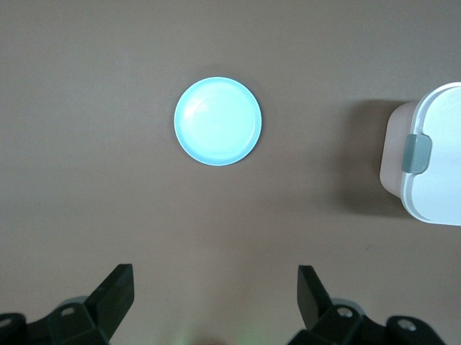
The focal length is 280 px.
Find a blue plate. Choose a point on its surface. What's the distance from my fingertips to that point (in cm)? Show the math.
Where the fingertips would meet: at (215, 281), depth ≈ 16.4 cm
Blue plate: at (218, 111), depth ≈ 59.8 cm
Ahead = object depth − fingertip depth = 59.8 − 16.4 = 43.4 cm
Right of the fingertips ≈ -2.0 cm
Down from the fingertips ≈ -19.9 cm
Total distance = √(ahead² + right² + down²) = √(43.4² + (-2.0)² + (-19.9)²) = 47.8 cm
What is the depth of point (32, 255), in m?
0.681
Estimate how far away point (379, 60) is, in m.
0.580
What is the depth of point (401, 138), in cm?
50.5
